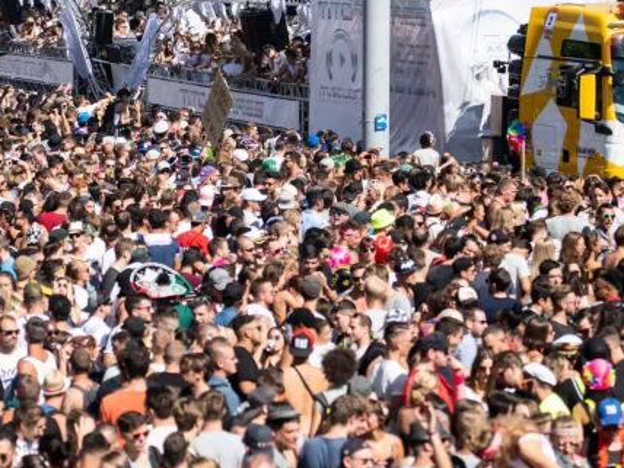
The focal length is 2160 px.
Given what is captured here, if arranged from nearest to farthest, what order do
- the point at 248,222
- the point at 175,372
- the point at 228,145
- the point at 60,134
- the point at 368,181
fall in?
1. the point at 175,372
2. the point at 248,222
3. the point at 368,181
4. the point at 228,145
5. the point at 60,134

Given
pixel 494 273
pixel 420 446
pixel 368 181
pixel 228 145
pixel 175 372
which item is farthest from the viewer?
pixel 228 145

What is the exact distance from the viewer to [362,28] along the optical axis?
86.1 feet

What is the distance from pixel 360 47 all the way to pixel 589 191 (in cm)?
1002

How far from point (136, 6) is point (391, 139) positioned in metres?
9.09

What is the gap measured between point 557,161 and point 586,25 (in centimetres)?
153

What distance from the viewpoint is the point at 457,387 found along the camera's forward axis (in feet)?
34.6

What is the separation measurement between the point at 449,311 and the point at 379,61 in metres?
13.0

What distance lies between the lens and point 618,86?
22.2 metres

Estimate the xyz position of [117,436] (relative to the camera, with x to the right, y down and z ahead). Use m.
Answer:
(-0.84, 0.87, 9.29)

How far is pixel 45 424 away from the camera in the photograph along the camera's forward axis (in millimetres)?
9624

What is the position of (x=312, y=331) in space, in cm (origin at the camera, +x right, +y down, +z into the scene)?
(0, 52, 1145)

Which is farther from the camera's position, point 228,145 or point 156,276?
point 228,145

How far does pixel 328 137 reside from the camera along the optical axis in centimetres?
2526

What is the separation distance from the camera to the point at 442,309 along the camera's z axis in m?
12.1

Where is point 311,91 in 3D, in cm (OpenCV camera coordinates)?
(-1, -192, 2909)

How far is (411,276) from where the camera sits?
44.6 feet

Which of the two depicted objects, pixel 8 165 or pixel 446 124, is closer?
pixel 8 165

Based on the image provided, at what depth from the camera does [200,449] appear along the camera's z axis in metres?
9.28

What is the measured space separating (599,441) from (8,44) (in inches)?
1268

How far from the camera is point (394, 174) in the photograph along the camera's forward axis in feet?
64.0

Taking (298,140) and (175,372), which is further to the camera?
(298,140)

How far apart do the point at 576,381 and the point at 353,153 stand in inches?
484
